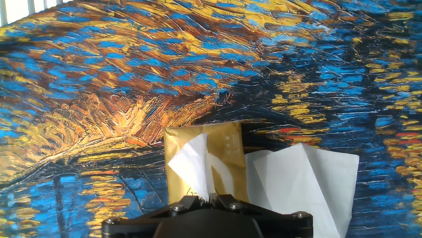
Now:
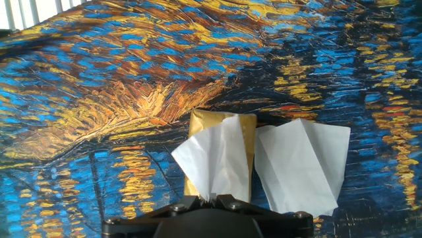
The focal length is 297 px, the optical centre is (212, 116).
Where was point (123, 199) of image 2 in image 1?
[91, 234]
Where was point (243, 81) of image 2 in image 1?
[236, 98]
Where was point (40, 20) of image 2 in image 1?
[8, 22]
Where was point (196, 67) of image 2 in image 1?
[183, 81]
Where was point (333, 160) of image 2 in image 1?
[340, 193]
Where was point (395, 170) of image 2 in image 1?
[411, 207]
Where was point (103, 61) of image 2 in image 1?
[76, 70]
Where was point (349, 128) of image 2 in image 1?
[357, 156]
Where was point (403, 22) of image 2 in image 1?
[417, 38]
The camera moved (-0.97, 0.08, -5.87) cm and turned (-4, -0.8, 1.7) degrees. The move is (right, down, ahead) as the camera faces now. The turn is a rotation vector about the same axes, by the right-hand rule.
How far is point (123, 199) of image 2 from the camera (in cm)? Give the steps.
Same point in image 1: (91, 234)
Lens distortion: small
With the camera's turn undone = (91, 234) rotated by (4, 0.8, -1.7) degrees = (102, 213)
Parallax in x = 102 - 123 = -21 px
Pixels from centre = 102 - 212 = -110 px
Depth = (focal length * move right - pixels from centre * move ahead) / parallax = (297 * (-0.97) - (-110) * (-5.87)) / (-21) = (-288.09 - 645.7) / (-21) = -933.79 / (-21) = 44.5 cm
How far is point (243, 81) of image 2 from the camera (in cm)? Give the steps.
Same point in image 1: (236, 98)
Lens distortion: small
With the camera's turn undone = (236, 98) rotated by (4, 0.8, -1.7) degrees = (239, 76)
Parallax in y = 76 - 81 = -5 px, too small to triangulate
Depth by eye ≈ 43.4 cm
